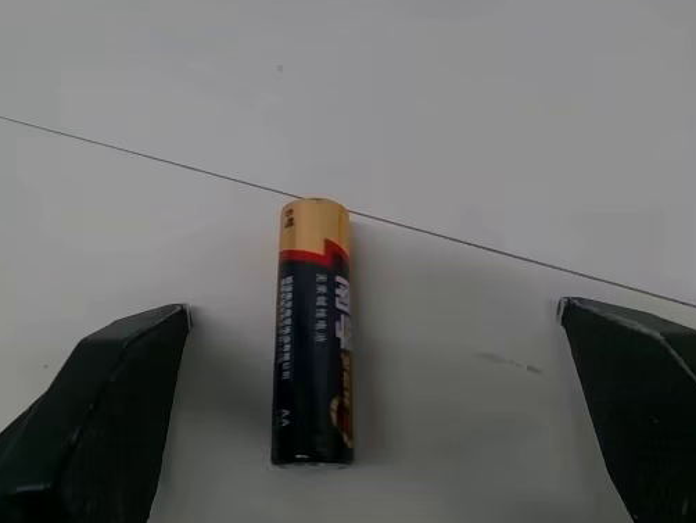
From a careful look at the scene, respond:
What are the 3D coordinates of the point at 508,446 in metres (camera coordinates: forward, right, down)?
(0.097, 0.028, 0.033)

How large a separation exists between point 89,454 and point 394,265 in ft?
0.23

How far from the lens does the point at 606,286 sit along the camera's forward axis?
0.11 meters

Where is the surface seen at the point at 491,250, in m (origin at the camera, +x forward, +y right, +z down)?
(0.117, 0.030, -0.002)

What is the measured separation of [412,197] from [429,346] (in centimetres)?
3.4

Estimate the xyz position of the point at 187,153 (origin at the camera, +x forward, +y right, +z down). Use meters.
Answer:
(0.124, -0.037, -0.025)

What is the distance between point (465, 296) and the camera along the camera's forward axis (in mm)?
110

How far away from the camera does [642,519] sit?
0.07 m

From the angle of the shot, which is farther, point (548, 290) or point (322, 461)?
point (548, 290)

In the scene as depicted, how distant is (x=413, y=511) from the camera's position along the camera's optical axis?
0.09m

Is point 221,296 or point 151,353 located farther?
point 221,296

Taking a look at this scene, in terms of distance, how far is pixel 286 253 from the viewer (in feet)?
0.33

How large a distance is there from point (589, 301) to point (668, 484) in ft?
0.12

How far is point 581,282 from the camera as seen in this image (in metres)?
0.11

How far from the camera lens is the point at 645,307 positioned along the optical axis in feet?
0.36

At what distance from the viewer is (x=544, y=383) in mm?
103

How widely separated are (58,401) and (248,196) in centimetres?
6.6

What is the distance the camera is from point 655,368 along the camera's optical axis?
7.4cm

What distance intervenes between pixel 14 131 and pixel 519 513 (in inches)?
5.32
